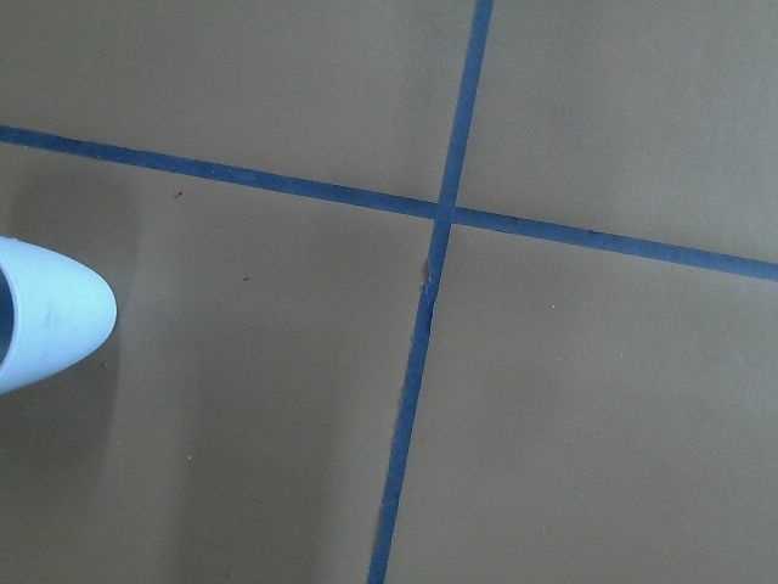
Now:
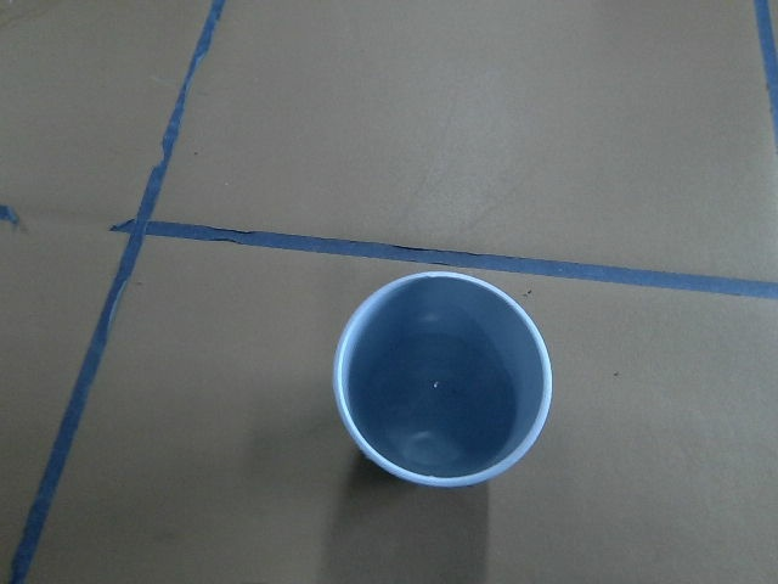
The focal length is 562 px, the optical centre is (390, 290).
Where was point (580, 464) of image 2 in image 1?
[199, 355]
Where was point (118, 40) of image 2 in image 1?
out of view
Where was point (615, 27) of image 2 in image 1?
out of view
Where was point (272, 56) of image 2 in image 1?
out of view
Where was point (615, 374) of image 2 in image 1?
[245, 279]
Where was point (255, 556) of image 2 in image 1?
out of view
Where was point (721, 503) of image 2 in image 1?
[309, 393]
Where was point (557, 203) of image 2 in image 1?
[223, 98]
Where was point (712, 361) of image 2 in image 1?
[335, 273]
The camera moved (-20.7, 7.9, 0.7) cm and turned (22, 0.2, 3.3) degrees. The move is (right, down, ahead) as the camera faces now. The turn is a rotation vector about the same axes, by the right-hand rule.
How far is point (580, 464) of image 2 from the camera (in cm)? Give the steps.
Same point in image 1: (199, 355)
Lens distortion: small
Corrected for the turn = (199, 355) rotated by (-22, -0.2, -3.3) degrees = (182, 610)
Shift in x = 182 - 580 = -398 px
Pixels from centre = 182 - 390 = -208 px
Depth = (focal length * move right - pixels from centre * move ahead) / shift = (562 * (-20.7) - (-208) * 0.7) / (-398) = (-11633.4 - (-145.6)) / (-398) = -11487.8 / (-398) = 28.9 cm
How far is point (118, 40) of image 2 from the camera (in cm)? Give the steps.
Same point in image 1: out of view, so can't triangulate
Depth ~ 41.2 cm
